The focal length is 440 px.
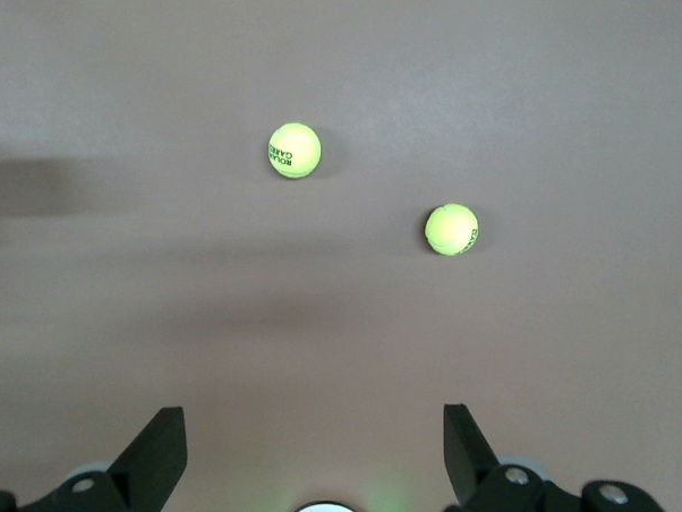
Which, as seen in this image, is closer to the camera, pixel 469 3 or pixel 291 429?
pixel 469 3

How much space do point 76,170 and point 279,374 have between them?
41.2 cm

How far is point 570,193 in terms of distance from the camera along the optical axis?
0.60 meters

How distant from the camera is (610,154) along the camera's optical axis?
591 mm

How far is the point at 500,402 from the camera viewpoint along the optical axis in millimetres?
664

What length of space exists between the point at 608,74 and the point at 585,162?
117 millimetres

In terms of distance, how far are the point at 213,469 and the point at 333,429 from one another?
205 millimetres

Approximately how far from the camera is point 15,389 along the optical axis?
0.68 meters

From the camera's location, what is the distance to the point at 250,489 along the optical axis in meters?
0.70

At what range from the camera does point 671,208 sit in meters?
0.60

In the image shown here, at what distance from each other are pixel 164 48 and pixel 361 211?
342 millimetres

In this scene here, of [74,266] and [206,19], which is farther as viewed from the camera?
[74,266]

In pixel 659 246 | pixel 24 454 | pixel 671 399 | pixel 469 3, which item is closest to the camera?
pixel 469 3

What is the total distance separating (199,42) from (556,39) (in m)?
0.47

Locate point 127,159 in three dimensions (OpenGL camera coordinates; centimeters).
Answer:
(-29.7, 13.5, -60.8)

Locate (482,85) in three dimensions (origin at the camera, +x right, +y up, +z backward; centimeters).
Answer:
(18.8, 22.7, -57.8)

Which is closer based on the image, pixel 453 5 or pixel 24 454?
pixel 453 5

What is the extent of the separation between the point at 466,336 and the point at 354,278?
0.617 ft

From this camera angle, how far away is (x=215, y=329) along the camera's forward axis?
0.65m

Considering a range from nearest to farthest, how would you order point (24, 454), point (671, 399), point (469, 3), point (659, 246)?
point (469, 3), point (659, 246), point (671, 399), point (24, 454)

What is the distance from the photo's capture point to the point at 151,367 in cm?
66.6

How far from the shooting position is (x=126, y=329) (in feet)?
2.15

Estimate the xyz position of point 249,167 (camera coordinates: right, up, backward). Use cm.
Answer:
(-12.6, 12.3, -60.6)
